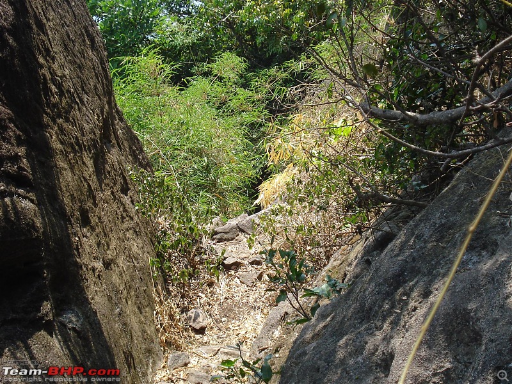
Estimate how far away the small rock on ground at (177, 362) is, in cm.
392.6
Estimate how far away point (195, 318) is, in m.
4.594
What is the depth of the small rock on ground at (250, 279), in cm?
535.9
